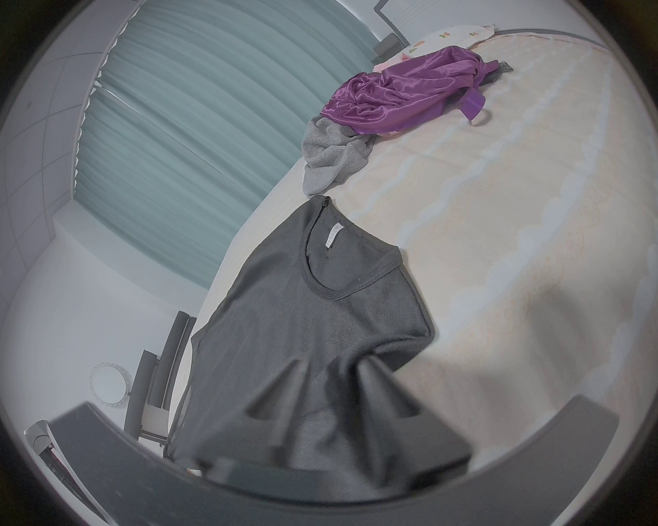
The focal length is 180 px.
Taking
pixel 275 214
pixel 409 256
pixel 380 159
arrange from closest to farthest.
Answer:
pixel 409 256
pixel 380 159
pixel 275 214

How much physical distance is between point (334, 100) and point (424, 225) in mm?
325

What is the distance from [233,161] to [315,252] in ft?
5.13

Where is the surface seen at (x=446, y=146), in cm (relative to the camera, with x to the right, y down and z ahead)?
(12.9, -12.7, 15.0)

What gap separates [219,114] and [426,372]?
1.75m

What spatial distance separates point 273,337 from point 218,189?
171.4 centimetres

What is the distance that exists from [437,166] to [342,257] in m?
0.14

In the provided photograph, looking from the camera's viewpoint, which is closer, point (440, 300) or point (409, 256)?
point (440, 300)

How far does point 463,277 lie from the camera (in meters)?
0.09

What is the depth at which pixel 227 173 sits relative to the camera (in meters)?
1.32

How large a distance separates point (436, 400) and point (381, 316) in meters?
0.06

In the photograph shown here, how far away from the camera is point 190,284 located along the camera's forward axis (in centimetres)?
203.3

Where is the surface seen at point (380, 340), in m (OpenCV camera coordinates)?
(0.028, 0.043, 0.089)

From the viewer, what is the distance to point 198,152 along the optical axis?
112.6 cm

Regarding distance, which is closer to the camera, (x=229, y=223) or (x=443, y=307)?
(x=443, y=307)

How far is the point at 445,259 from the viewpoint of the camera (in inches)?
4.12

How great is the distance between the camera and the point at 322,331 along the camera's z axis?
0.14 metres

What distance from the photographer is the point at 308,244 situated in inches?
9.27

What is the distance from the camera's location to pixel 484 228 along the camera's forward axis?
0.298 ft

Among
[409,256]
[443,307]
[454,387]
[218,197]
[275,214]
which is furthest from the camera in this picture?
[218,197]

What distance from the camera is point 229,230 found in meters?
1.72

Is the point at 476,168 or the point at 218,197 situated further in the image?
the point at 218,197

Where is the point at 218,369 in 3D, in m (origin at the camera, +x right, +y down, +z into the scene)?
(-0.197, 0.192, 0.256)
